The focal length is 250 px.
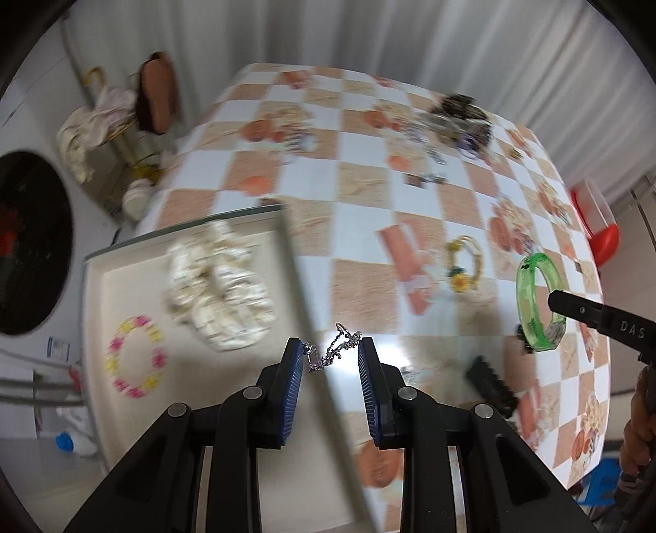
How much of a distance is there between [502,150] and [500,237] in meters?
0.249

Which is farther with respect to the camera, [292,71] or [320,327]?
[292,71]

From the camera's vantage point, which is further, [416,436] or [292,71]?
[292,71]

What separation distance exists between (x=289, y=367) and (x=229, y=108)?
0.389 m

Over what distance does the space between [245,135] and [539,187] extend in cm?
52.6

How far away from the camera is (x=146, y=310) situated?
0.183 m

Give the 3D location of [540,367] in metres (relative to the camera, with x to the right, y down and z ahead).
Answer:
(0.258, 0.108, 0.219)

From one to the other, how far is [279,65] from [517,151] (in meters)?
0.533

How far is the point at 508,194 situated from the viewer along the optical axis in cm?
31.5

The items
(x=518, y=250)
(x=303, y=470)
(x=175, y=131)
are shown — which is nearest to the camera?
(x=303, y=470)

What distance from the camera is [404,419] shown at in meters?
0.072

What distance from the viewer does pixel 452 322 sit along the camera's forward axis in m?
0.226

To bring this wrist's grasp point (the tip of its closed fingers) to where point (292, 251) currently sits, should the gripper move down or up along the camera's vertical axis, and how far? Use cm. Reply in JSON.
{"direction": "up", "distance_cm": 5.7}

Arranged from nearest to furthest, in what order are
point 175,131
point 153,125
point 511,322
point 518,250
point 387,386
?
point 387,386
point 511,322
point 518,250
point 153,125
point 175,131

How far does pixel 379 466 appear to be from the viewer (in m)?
0.171

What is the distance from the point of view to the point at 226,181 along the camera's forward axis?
0.815ft

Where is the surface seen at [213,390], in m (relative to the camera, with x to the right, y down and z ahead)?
(-0.093, 0.088, 0.172)

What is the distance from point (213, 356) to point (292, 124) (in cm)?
30.3

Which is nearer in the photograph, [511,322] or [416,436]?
[416,436]

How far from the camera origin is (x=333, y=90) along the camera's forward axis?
352 millimetres

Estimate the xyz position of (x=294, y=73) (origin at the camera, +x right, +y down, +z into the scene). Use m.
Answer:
(-0.070, -0.402, 0.368)

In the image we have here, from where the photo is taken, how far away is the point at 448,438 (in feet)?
0.207

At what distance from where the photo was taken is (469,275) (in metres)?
0.248

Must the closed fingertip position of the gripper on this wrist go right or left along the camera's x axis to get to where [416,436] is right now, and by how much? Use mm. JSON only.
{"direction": "right", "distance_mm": 25}

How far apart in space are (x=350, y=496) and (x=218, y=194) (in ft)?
1.043

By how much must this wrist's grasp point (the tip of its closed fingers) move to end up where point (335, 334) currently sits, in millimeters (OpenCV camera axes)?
(4, 11, 79)

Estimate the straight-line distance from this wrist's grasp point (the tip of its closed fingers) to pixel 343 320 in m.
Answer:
0.085
